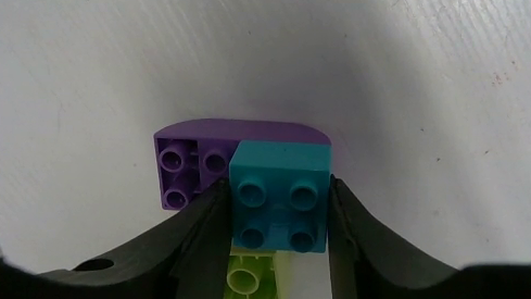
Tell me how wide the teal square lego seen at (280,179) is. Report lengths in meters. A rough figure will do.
0.03 metres.
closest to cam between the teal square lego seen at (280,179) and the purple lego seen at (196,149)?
The teal square lego.
